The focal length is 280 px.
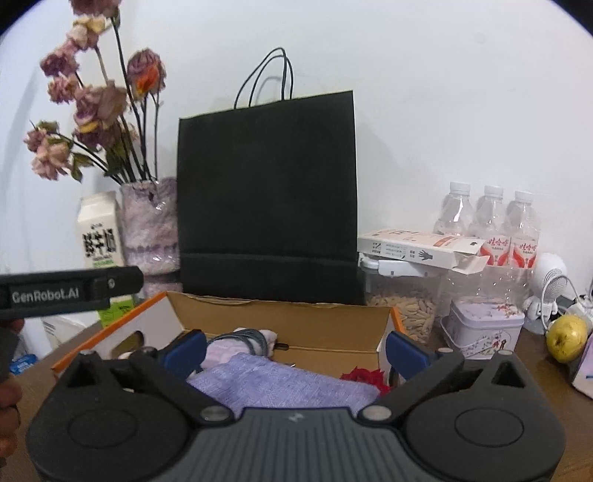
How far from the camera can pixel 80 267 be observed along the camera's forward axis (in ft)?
1.954

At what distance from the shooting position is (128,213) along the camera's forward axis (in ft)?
1.166

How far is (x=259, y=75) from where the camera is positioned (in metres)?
0.364

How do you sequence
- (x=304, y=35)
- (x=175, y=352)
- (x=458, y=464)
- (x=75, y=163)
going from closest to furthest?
(x=458, y=464) < (x=175, y=352) < (x=75, y=163) < (x=304, y=35)

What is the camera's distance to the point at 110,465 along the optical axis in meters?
0.032

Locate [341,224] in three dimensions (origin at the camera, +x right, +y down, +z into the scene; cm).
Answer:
(4.8, -4.8, 30.4)

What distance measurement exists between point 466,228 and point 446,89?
0.740 feet

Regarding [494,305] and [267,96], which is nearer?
[494,305]

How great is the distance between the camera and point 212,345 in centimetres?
28.7

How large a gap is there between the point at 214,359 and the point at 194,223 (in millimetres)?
189

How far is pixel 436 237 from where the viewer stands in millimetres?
325

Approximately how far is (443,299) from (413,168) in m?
0.198

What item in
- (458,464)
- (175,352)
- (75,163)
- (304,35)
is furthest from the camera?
(304,35)

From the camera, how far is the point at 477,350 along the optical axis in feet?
0.944

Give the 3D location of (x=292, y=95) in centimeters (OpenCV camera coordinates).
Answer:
(-1.0, -27.4, 37.8)

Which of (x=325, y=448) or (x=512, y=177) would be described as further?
(x=512, y=177)

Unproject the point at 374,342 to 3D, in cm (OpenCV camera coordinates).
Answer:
(9.7, 9.6, 33.2)

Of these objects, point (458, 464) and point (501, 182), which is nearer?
point (458, 464)

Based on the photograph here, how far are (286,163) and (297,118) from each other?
5.5 centimetres

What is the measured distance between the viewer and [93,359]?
6.8cm

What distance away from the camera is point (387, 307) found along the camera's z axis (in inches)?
12.38

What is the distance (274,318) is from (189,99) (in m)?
0.413

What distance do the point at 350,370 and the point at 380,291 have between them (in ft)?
0.344
